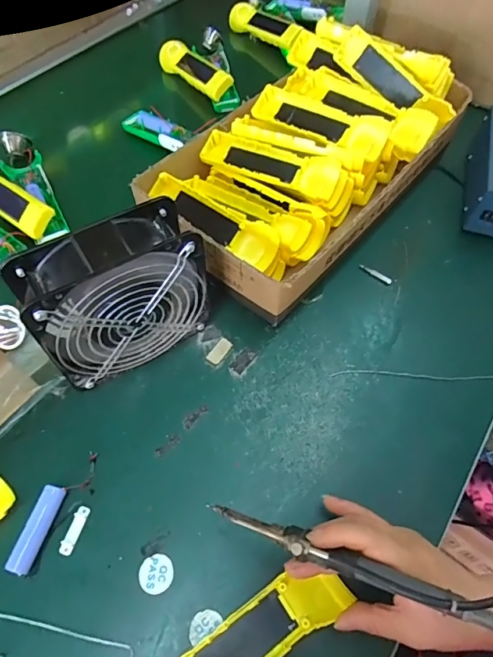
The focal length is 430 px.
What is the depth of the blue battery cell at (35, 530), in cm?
35.0
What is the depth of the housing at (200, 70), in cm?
70.4
